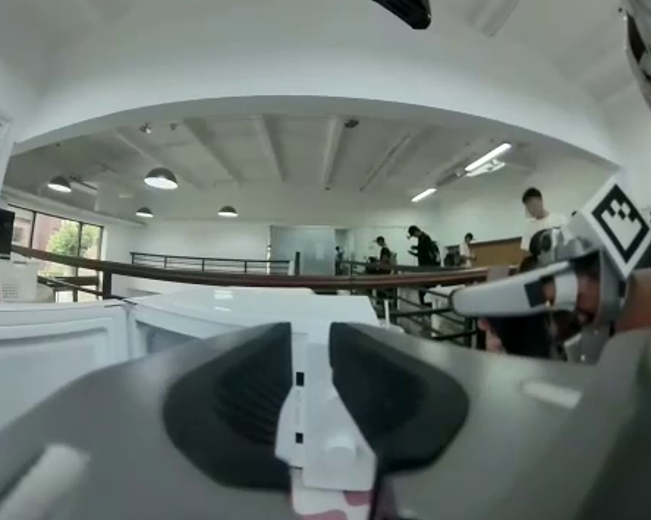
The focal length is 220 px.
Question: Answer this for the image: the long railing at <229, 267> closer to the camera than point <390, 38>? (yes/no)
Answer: No.

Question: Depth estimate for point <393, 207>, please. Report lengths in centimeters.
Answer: 536.4 cm.

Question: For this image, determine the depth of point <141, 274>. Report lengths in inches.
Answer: 44.3 in.

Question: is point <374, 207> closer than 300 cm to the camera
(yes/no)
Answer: No.

